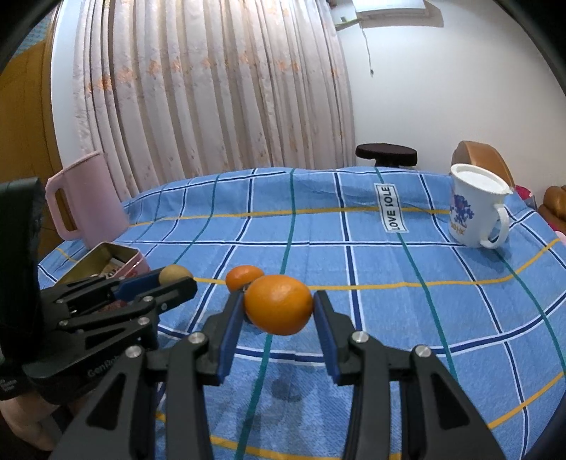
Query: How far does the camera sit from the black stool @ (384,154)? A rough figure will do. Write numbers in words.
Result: Sixty-five inches
